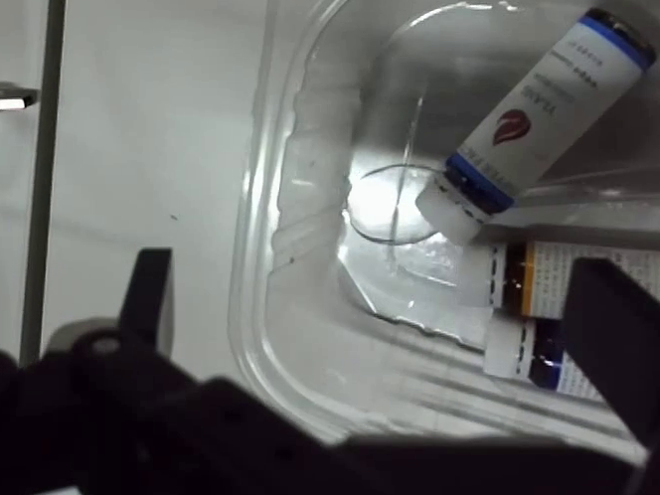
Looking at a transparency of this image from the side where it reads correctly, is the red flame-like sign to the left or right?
Right

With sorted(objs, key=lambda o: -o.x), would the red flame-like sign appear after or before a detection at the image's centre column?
Before

